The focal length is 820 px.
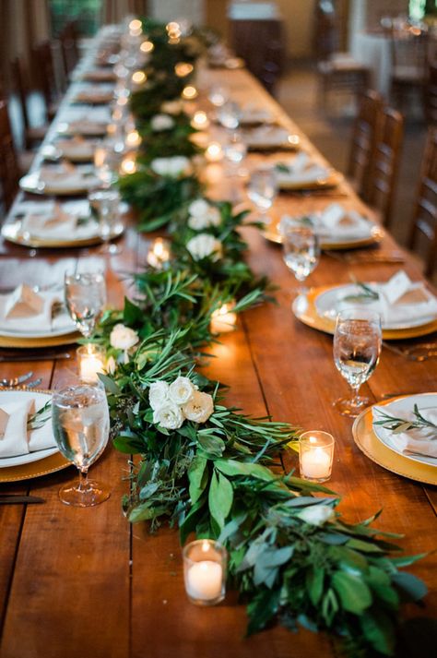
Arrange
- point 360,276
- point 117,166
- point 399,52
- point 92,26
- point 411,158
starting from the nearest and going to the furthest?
1. point 360,276
2. point 117,166
3. point 411,158
4. point 399,52
5. point 92,26

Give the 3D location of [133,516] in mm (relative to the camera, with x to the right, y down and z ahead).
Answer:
(-117, 258, 1132)

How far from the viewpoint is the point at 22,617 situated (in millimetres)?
980

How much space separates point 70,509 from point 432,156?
2382 millimetres

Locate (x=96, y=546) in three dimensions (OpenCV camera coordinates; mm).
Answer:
(-165, 293, 1108)

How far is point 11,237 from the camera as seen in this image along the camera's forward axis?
2443mm

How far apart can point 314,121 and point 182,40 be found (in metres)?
3.54

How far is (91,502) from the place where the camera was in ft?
3.94

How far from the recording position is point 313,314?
188cm

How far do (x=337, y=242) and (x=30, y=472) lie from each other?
1380 millimetres

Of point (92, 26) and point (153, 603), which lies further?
point (92, 26)

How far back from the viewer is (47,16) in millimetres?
10422

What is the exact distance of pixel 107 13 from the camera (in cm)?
1072

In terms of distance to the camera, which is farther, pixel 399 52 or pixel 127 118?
pixel 399 52

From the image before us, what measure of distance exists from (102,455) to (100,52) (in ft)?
20.5

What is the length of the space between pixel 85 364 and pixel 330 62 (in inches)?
316

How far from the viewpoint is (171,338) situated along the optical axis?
56.2 inches

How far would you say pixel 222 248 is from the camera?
2133mm

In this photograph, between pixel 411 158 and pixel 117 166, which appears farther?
pixel 411 158

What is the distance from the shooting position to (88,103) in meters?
4.87

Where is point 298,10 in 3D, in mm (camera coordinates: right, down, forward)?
(1254, -5000, 12930)

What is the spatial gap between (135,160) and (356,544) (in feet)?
7.90

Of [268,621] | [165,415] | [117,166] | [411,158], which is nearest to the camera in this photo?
[268,621]
